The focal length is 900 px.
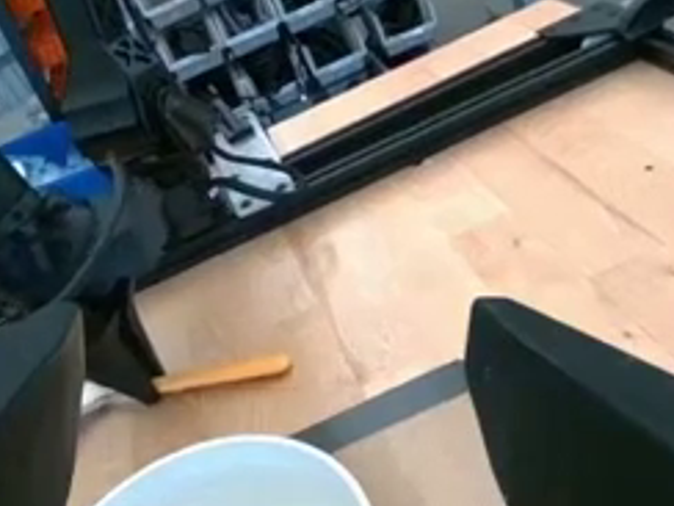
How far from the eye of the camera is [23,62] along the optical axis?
2563mm

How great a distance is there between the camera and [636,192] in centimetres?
58.3

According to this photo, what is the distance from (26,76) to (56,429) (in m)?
2.73

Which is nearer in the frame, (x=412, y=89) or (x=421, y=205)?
(x=421, y=205)

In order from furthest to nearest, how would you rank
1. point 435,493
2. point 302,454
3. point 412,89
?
point 412,89, point 435,493, point 302,454

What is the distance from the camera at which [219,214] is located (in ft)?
2.31

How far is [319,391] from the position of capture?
53.3 cm

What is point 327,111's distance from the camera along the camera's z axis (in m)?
0.82

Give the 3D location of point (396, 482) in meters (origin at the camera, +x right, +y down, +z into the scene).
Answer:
(0.026, 0.111, 0.459)

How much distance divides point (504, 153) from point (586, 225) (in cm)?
12.1

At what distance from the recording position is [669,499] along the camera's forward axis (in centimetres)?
7.5

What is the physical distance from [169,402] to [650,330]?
28.1 centimetres

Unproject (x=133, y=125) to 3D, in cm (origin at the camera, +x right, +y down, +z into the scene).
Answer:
(-14.5, -9.0, 61.9)

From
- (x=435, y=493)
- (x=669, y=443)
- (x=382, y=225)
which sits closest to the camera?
(x=669, y=443)

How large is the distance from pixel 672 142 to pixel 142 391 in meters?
0.38

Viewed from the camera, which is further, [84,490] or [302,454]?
[84,490]

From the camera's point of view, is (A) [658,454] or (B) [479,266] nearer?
(A) [658,454]

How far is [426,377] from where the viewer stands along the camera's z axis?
51.3cm

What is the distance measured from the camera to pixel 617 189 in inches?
23.38

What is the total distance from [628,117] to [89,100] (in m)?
0.38

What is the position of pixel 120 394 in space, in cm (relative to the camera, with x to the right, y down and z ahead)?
(-14.6, 9.4, 59.0)

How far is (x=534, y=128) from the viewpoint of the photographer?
68.8cm

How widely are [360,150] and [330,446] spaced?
29.0cm
